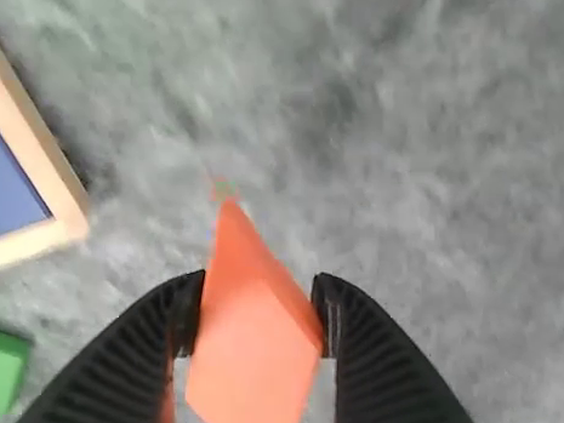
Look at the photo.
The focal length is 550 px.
Between the spot at pixel <292, 182> and the spot at pixel <380, 332>, how far is it in meters? Answer: 0.084 metres
What's the z-distance of the spot at pixel <374, 410> from the camera in meters? Answer: 0.088 metres
the depth at the spot at pixel <265, 346> in meters? Answer: 0.117 metres
How far into the scene is the spot at pixel <166, 21>, counting from the camera in meters? Answer: 0.159 metres
